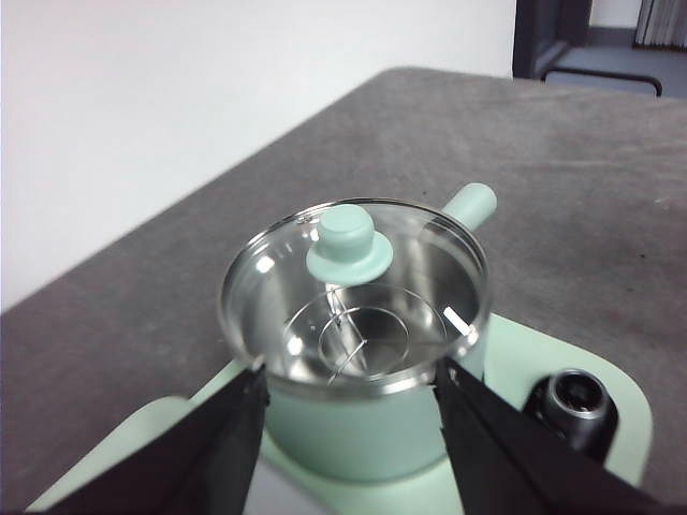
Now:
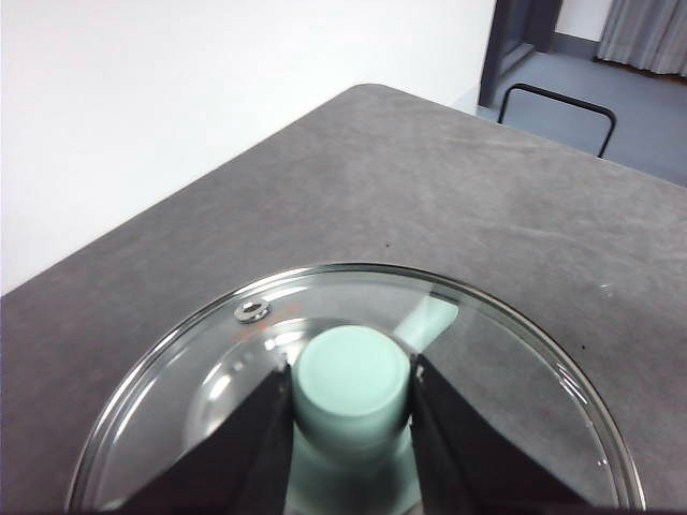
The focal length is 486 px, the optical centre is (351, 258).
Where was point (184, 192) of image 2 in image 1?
[227, 174]
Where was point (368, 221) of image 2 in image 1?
[404, 175]
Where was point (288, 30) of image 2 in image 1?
[310, 16]
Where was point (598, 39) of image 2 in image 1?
[634, 25]
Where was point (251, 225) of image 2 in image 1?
[291, 192]
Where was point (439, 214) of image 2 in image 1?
[475, 161]
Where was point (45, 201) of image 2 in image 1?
[102, 180]
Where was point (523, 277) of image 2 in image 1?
[569, 203]
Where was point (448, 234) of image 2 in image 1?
[486, 176]
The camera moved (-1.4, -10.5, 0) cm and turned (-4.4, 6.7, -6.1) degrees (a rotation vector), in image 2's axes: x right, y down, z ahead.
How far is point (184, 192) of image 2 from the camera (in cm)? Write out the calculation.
In image 1: (227, 174)
Lens distortion: small
With the camera's turn undone = (227, 174) rotated by (4.4, -6.7, 6.1) degrees = (174, 114)
Shift in y = 114 - 192 = -78 px
Pixels from centre = 114 - 258 = -144 px
Depth = (focal length * move down - pixels from centre * move ahead) / shift = (486 * (-10.5) - (-144) * 0) / (-78) = (-5103 - 0) / (-78) = -5103 / (-78) = 65.4 cm
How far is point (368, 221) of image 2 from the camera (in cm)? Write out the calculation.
In image 1: (404, 175)
Lens distortion: small
With the camera's turn undone = (404, 175) rotated by (4.4, -6.7, 6.1) degrees = (358, 140)
Shift in y = 140 - 221 = -81 px
Pixels from centre = 140 - 258 = -118 px
Depth = (focal length * move down - pixels from centre * move ahead) / shift = (486 * (-10.5) - (-118) * 0) / (-81) = (-5103 - 0) / (-81) = -5103 / (-81) = 63.0 cm
